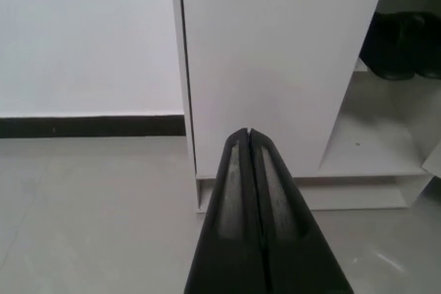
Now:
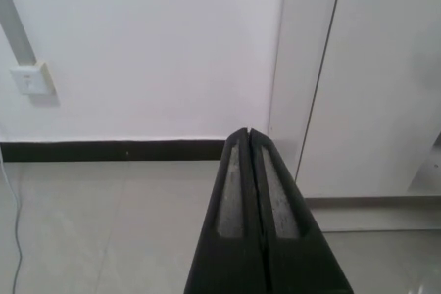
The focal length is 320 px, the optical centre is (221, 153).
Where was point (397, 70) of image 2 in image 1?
[270, 41]
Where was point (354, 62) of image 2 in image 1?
[217, 32]
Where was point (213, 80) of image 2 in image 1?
[123, 53]
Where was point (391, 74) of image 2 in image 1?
[265, 47]
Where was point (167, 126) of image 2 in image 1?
[85, 102]
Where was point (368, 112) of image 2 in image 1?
[251, 88]
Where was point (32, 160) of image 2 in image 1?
out of view
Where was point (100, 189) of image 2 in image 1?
[19, 167]
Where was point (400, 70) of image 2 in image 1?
[273, 41]
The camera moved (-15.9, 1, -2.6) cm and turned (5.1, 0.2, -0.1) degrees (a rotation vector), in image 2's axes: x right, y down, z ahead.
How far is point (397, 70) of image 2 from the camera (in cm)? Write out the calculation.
Same point in image 1: (270, 41)
Lens distortion: small
Corrected for the turn = (270, 41) rotated by (-5.1, -0.2, 0.1) degrees = (268, 72)
Shift in x = 268 - 397 = -129 px
Pixels from centre = 268 - 221 = 47 px
Depth = (focal length · move right - pixels from centre · move ahead) / shift = (320 · (-15.9) - 47 · (-2.6)) / (-129) = (-5088 - (-122.2)) / (-129) = -4965.8 / (-129) = 38.5 cm
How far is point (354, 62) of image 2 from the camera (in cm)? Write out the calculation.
Same point in image 1: (217, 32)
Lens distortion: small
Corrected for the turn = (217, 32) rotated by (-5.1, -0.2, 0.1) degrees = (216, 64)
Shift in x = 216 - 354 = -138 px
Pixels from centre = 216 - 221 = -5 px
Depth = (focal length · move right - pixels from centre · move ahead) / shift = (320 · (-15.9) - (-5) · (-2.6)) / (-138) = (-5088 - 13) / (-138) = -5101 / (-138) = 37.0 cm
